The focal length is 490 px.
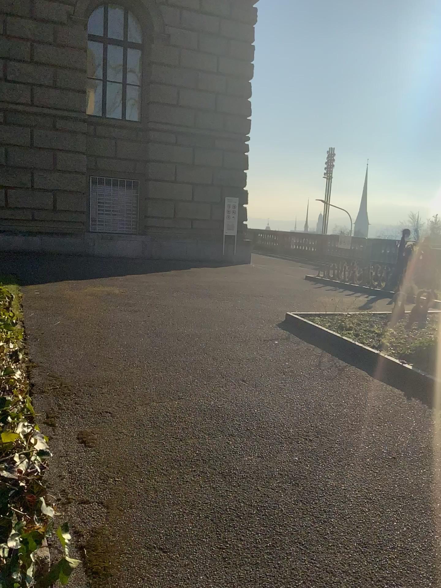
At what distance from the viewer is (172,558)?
201 cm

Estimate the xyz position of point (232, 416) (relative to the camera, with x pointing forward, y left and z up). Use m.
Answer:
(3.34, -0.08, -0.88)

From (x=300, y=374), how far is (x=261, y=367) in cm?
36

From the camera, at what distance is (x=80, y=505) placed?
229cm

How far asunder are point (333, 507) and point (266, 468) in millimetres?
435

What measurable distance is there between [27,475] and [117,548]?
134 centimetres

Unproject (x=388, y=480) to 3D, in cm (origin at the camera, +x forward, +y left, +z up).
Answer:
(268, -92, -106)

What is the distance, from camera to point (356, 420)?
11.2 ft

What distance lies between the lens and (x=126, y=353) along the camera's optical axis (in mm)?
4504

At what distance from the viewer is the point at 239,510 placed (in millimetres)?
2318

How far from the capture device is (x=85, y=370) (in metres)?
3.99

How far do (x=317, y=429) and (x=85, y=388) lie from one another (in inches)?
66.7

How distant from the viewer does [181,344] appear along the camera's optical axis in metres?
4.94

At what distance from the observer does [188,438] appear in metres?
2.97

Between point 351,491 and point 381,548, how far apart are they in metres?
0.42

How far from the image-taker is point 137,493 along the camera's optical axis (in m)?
2.39

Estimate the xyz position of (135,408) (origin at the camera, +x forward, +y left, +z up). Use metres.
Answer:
(3.33, 0.57, -0.83)
